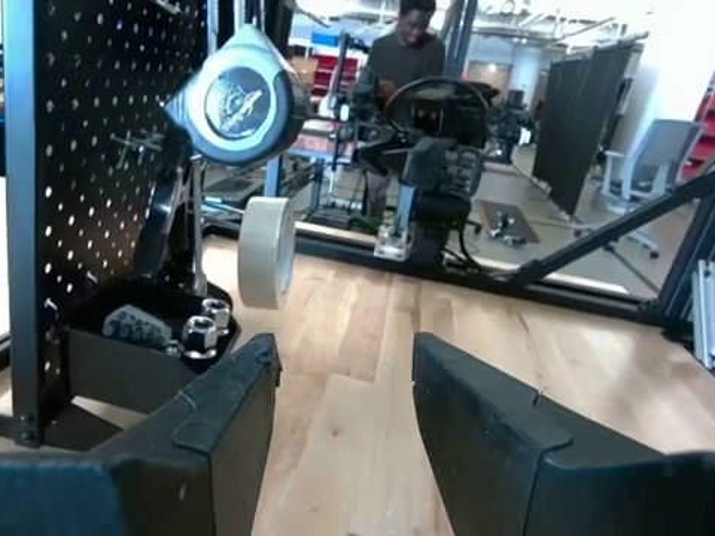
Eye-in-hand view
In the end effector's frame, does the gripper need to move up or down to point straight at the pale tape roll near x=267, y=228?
It's down in the gripper's frame.
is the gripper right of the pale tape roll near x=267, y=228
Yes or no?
yes
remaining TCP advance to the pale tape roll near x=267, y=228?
339 mm or so.
